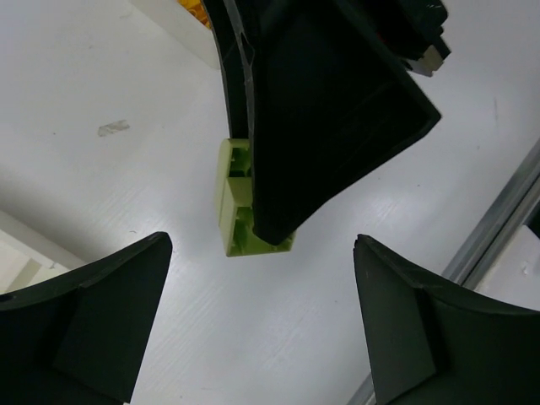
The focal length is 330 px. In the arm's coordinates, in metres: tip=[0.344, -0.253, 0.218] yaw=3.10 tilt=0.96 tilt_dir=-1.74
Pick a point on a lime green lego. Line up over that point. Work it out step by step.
Lime green lego: at (233, 185)
Where the gripper would land: (256, 242)
Error right in the image ≈ -0.011 m
Error up in the image ≈ 0.026 m
Image right, in the arm's axes = (cos(yaw), sin(yaw)) = (cos(3.10), sin(3.10)) = (-0.999, 0.042)
Image up, in the arm's axes = (-sin(yaw), cos(yaw)) = (-0.042, -0.999)
Move = error right × image right + error up × image up = -0.011 × (-0.999, 0.042) + 0.026 × (-0.042, -0.999) = (0.010, -0.026) m
Target = tip + move = (0.344, -0.253) + (0.010, -0.026) = (0.354, -0.279) m
Length of the move = √(0.010² + (-0.026)²) = 0.028 m
Already lined up (within 0.02 m)? 0.028 ≥ 0.02, so no
